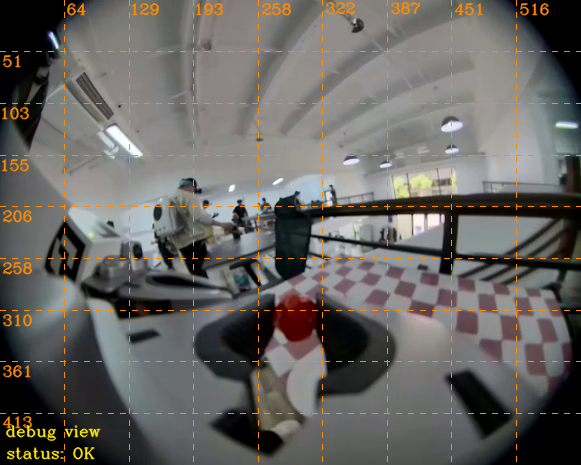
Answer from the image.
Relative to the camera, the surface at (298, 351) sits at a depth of 0.9 ft.
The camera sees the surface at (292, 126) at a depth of 12.8 ft.
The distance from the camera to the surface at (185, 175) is 11.3 ft.
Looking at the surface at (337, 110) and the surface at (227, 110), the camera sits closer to the surface at (227, 110).
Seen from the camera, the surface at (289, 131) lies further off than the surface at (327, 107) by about 3.0 ft.
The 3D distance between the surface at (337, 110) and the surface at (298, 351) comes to 17.5 ft.
